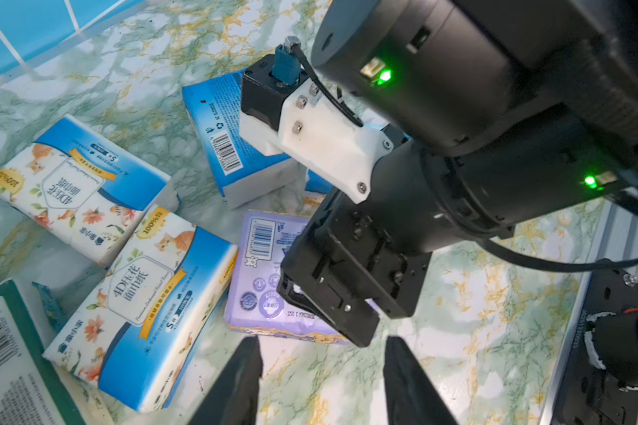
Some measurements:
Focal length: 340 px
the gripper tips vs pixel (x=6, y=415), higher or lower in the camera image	Higher.
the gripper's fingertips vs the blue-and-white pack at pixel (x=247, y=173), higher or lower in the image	Lower.
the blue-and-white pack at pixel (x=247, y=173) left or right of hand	Left.
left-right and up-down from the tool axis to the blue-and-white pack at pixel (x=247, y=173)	Left 70 mm, down 78 mm.
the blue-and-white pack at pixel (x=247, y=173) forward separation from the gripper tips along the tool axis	248 mm.
